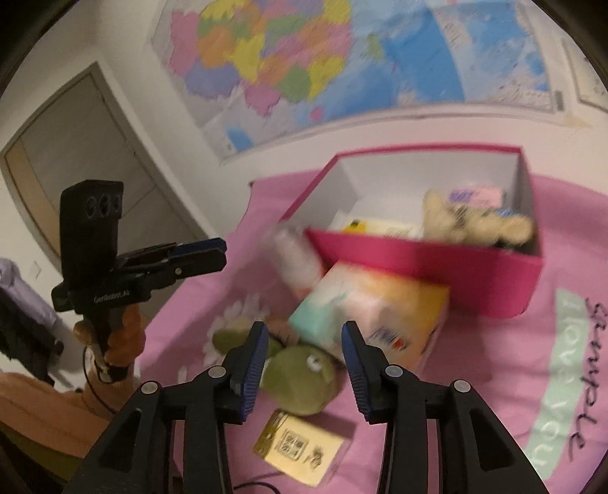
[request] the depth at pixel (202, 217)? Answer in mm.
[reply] The camera is 1409 mm from pixel (202, 217).
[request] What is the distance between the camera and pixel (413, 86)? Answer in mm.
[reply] 229 mm from the camera.
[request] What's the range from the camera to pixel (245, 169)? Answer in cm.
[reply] The camera is 67.9 cm from pixel (245, 169).
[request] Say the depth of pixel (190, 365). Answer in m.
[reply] Its depth is about 0.311 m.
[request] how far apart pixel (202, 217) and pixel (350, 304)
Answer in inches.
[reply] It comes to 57.1 in.
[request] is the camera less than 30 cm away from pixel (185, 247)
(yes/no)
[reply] Yes.
